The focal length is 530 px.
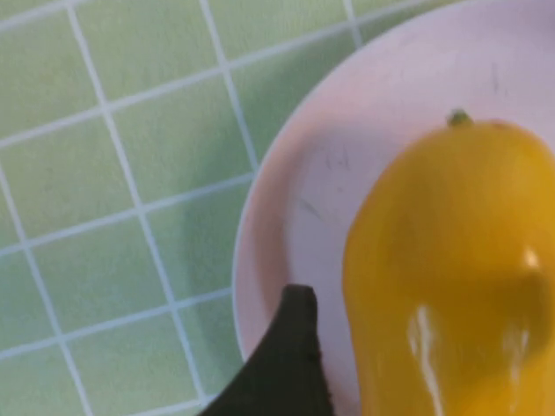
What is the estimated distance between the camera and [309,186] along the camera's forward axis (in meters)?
0.197

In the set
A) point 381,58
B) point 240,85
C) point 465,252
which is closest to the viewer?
point 465,252

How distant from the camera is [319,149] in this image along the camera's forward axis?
19.3 centimetres

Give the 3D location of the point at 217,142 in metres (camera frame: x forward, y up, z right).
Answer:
(0.202, 0.025, -0.023)

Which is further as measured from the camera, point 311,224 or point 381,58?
point 311,224

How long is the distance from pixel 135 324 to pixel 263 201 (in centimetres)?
7.6

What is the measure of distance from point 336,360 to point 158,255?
0.080 meters

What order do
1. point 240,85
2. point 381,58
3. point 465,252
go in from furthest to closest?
1. point 240,85
2. point 381,58
3. point 465,252

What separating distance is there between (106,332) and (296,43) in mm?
136

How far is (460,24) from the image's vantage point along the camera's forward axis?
174mm

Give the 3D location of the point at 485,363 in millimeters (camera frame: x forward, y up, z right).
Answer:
(139, -41, 54)

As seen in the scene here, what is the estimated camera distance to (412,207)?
0.150 m

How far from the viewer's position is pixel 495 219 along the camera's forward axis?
14.1cm

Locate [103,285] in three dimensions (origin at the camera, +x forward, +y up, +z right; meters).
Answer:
(0.213, -0.031, -0.070)

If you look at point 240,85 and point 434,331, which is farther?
point 240,85

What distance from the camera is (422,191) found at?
15.0cm

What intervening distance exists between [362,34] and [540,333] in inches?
4.54

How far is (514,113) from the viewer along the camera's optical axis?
0.614 feet

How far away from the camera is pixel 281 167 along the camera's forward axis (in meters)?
0.187

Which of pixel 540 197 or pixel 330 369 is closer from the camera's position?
pixel 540 197

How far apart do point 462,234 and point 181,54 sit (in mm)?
121

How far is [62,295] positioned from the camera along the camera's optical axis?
21.5 centimetres

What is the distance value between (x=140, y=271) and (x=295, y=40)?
10.7cm
